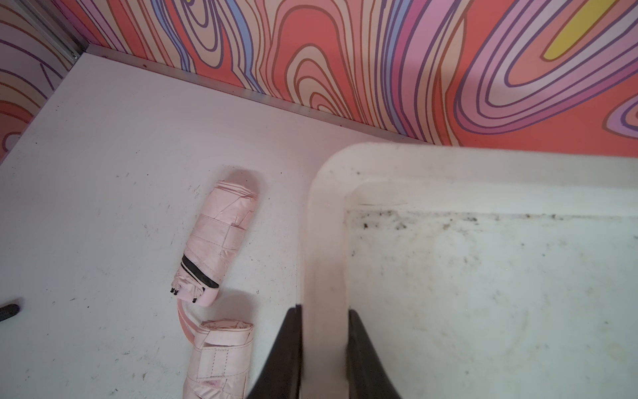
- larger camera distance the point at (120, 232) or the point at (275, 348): the point at (120, 232)
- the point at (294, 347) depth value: 2.8 inches
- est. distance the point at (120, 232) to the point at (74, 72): 11.5 inches
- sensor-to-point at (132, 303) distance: 11.7 inches
